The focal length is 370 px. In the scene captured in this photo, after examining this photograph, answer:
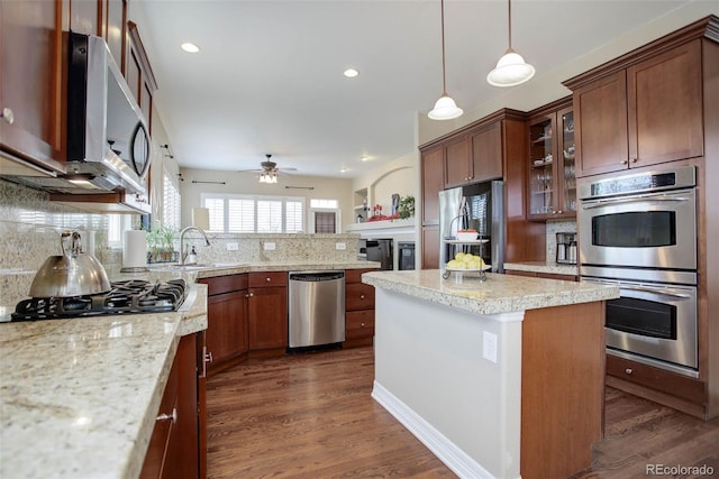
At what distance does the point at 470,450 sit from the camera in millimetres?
1736

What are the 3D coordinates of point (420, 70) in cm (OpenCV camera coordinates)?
(61, -170, 372)

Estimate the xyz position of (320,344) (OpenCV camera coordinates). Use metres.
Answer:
(-0.39, 1.06, 3.74)

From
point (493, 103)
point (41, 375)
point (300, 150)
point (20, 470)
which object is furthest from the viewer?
point (300, 150)

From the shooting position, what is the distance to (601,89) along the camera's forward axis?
9.32ft

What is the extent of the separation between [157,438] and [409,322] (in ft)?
5.32

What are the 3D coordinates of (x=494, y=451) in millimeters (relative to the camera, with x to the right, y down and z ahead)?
(580, 909, 1592)

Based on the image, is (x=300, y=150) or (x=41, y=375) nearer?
(x=41, y=375)

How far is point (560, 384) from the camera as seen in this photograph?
1.68 metres

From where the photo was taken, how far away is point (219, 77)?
152 inches

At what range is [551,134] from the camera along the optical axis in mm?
3574

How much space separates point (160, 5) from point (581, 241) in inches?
142

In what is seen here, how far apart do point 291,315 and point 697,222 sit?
3158 mm

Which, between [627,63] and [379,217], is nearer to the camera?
[627,63]

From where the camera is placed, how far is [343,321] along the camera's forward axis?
12.5 feet

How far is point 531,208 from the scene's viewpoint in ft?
12.2

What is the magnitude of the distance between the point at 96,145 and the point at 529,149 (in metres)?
3.74

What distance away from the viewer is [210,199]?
8672mm

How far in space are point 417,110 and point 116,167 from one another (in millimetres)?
4205

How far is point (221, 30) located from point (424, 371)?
300 cm

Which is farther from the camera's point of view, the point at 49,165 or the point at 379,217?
the point at 379,217

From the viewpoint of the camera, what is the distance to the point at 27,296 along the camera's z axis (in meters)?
1.42

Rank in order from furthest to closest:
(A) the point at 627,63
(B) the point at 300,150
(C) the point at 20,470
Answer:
(B) the point at 300,150
(A) the point at 627,63
(C) the point at 20,470
